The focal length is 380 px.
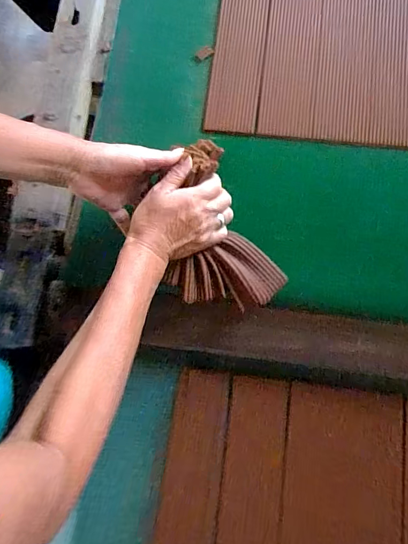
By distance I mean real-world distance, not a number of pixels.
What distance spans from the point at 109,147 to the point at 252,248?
0.215 meters

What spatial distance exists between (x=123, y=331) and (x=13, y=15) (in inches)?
61.33

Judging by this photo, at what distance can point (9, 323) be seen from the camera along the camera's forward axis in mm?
536

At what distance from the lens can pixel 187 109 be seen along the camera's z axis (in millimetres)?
501

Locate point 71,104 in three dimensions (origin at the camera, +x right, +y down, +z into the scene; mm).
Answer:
(-184, -241, 513)

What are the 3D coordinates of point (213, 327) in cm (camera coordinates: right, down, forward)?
(1.7, 5.6, 55.2)

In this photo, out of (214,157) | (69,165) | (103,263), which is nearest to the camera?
(69,165)

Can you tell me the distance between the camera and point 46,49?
136.7cm

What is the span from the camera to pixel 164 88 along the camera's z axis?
1.663 ft

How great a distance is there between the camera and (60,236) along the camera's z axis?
535 mm

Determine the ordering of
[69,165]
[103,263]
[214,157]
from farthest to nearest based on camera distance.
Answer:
[103,263]
[214,157]
[69,165]

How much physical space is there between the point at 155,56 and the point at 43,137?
231 millimetres

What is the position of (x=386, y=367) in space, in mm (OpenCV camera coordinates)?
(239, 108, 524)

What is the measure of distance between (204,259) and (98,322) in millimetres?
148

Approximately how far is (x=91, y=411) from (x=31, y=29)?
5.075ft

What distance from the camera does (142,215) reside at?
0.435 m

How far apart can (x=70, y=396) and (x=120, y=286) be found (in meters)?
0.100

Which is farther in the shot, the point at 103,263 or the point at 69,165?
the point at 103,263

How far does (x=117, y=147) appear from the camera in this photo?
0.415 m

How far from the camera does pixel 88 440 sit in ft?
1.203

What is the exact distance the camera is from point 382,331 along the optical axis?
510 millimetres
